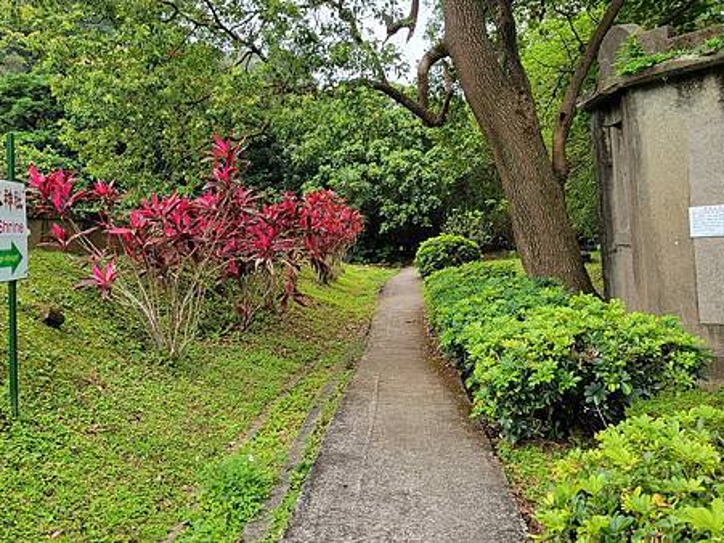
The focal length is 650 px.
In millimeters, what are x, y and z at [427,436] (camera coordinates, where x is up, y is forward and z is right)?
(-1027, 4096, 406)

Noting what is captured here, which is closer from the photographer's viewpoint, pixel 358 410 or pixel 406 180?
pixel 358 410

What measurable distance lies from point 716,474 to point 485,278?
20.8 feet

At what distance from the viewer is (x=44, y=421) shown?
11.8 feet

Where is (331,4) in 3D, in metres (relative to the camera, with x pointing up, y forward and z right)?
(3.30, 8.02, -0.38)

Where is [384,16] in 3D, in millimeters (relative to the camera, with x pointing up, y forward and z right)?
(3302, 8473, 284)

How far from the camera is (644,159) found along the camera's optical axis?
240 inches

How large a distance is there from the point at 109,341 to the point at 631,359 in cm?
399

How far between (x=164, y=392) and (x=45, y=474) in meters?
1.62

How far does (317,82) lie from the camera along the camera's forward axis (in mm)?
7938

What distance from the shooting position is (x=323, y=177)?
72.3ft

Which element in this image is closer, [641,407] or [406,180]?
[641,407]

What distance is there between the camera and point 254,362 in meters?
6.23

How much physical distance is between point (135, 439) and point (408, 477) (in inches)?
64.3

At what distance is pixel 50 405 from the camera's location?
151 inches

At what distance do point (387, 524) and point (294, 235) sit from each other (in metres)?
4.87

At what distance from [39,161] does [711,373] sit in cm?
1026

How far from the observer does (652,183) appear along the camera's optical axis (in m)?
6.04

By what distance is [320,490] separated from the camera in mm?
3146

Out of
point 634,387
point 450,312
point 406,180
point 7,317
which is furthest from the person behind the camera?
point 406,180

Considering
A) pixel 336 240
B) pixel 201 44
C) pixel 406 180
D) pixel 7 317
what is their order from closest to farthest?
1. pixel 7 317
2. pixel 201 44
3. pixel 336 240
4. pixel 406 180

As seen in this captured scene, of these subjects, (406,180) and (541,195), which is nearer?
(541,195)

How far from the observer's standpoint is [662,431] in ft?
6.42
